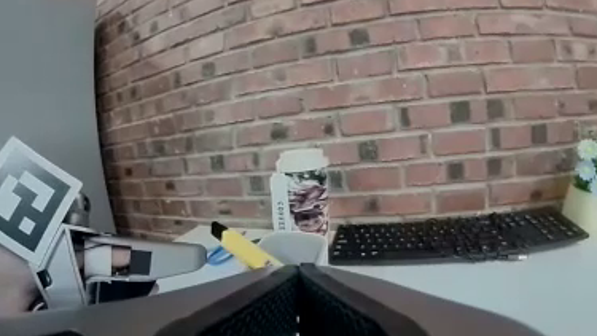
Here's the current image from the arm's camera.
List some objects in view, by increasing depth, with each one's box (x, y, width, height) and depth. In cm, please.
yellow marker: [212, 221, 71, 48]; 27.2 cm
white cup: [259, 231, 67, 33]; 31.1 cm
black keyboard: [330, 207, 257, 57]; 31.6 cm

